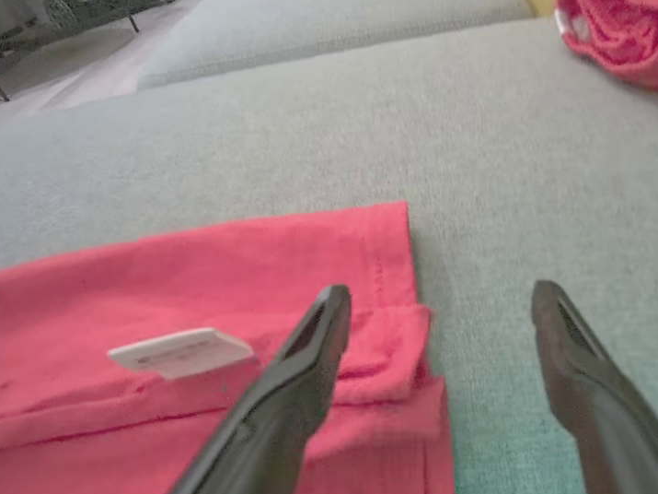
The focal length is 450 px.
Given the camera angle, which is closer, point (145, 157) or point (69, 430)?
point (69, 430)

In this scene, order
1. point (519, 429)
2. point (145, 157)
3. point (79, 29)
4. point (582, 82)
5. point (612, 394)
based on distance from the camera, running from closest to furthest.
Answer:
1. point (612, 394)
2. point (519, 429)
3. point (582, 82)
4. point (145, 157)
5. point (79, 29)

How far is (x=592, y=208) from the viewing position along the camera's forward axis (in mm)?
175

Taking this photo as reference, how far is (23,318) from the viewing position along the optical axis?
198 millimetres

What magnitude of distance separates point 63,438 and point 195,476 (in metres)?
0.112

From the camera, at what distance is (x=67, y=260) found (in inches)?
7.86

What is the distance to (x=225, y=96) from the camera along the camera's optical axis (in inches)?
14.18

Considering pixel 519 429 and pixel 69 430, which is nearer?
pixel 519 429

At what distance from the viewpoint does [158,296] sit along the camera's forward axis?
188 mm

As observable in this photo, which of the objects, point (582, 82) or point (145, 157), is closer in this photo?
point (582, 82)

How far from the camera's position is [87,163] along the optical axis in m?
0.332

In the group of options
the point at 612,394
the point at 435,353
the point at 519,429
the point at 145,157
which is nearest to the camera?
the point at 612,394

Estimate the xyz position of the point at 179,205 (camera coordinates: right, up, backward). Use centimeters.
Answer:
(-7.5, 2.2, -25.9)

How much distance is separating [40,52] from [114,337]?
2777 mm

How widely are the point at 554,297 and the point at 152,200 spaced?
0.232m

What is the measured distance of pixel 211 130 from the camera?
31.7 centimetres

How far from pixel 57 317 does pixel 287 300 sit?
0.088 meters

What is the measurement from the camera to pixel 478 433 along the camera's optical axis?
5.41 inches

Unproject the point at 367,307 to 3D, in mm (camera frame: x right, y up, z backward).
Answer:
(14, -21, -159)

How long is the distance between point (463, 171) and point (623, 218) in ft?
0.249

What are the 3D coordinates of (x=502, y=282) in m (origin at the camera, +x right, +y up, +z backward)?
(0.066, -0.014, -0.166)

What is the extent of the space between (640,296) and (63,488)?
19.3 centimetres

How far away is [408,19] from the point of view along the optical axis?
54.7 centimetres
